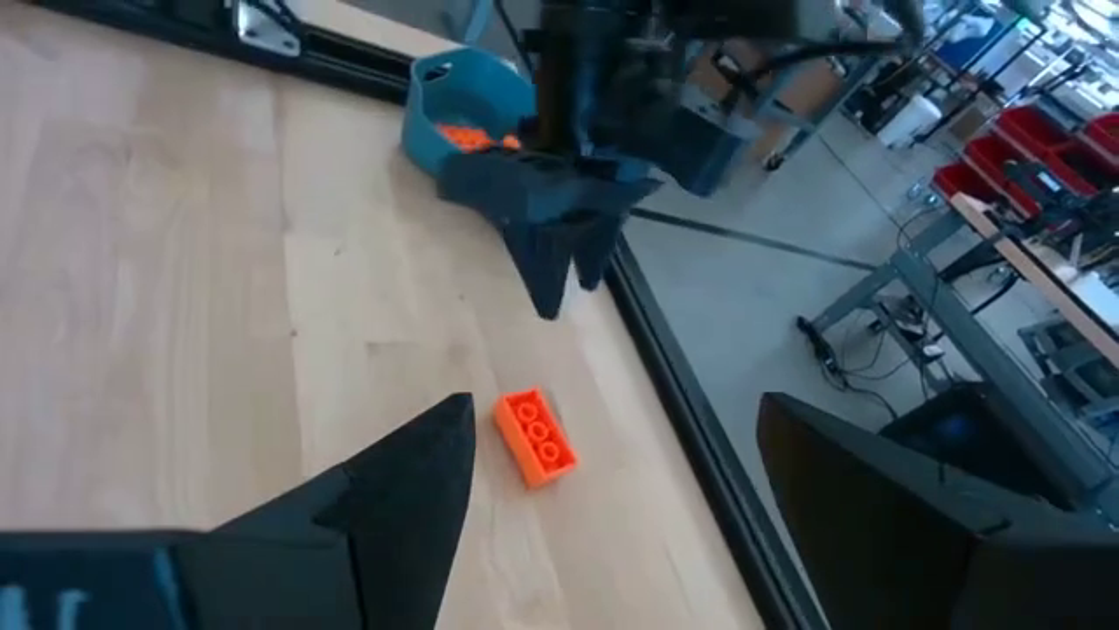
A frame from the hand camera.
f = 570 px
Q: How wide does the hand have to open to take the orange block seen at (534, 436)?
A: about 3.9 cm
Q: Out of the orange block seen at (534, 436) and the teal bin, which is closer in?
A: the orange block
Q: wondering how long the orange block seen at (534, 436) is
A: about 6.4 cm
